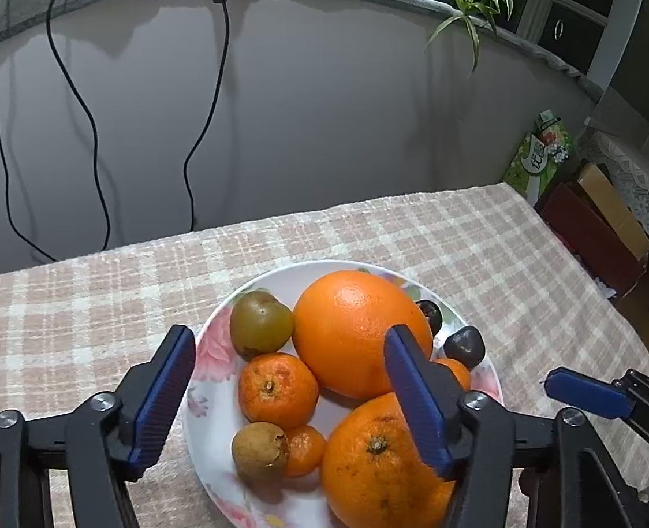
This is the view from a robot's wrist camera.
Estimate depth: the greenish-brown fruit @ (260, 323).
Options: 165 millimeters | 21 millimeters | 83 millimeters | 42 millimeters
165 millimeters
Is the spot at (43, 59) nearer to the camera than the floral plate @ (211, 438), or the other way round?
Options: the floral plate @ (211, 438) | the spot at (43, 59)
the floral plate @ (211, 438)
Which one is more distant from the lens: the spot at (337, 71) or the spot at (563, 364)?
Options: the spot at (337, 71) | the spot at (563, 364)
the spot at (337, 71)
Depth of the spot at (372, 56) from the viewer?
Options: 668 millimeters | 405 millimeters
405 millimeters
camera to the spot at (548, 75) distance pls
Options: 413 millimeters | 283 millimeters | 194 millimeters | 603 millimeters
603 millimeters
